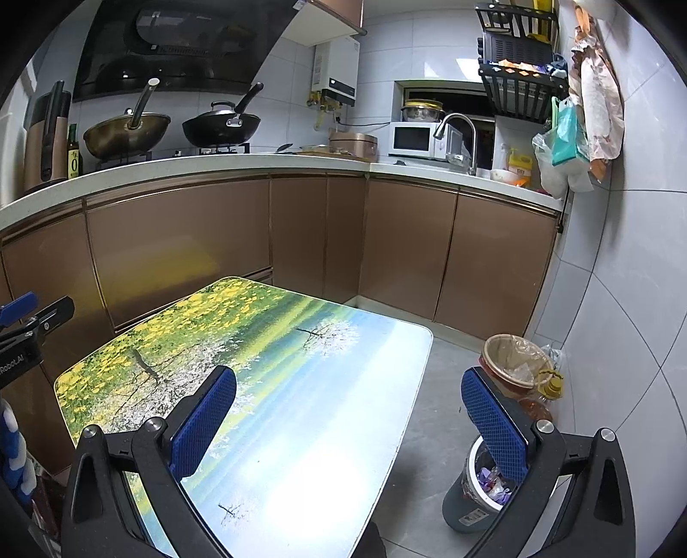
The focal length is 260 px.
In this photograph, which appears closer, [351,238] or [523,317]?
[523,317]

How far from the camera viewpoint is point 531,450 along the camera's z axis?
2.17 inches

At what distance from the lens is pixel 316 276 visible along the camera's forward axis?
112.5 cm

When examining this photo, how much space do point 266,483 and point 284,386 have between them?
0.162 meters

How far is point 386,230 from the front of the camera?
1.255 metres

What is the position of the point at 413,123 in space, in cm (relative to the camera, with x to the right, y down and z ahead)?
(41.5, -110.1, 143.2)

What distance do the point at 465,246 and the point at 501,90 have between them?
0.815m

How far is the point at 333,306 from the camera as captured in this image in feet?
1.969

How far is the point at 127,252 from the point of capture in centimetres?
46.0

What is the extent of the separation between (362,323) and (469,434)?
2.047ft

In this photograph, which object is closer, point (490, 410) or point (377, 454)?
point (490, 410)

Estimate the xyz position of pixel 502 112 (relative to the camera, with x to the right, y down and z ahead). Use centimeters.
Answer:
(89.0, -105.0, 107.9)

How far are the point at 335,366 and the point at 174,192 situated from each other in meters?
0.559

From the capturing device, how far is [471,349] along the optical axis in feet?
3.901

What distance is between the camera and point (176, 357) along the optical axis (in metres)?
0.396

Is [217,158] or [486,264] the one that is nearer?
[217,158]

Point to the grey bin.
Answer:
[468, 508]

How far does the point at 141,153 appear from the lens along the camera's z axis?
1.886 ft
